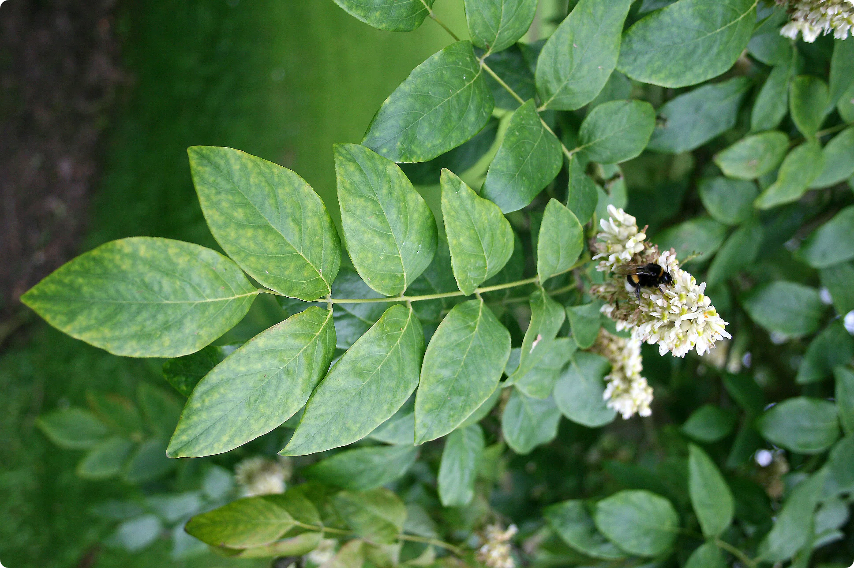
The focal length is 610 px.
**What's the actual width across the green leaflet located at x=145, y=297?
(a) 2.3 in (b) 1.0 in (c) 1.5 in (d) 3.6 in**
c

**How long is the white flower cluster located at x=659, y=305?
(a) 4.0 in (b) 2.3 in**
b

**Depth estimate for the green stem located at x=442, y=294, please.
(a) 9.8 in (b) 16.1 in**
a

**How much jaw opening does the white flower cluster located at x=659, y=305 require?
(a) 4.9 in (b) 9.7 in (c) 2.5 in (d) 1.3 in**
d

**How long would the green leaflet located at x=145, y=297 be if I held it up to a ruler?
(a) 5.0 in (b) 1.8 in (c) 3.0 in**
c

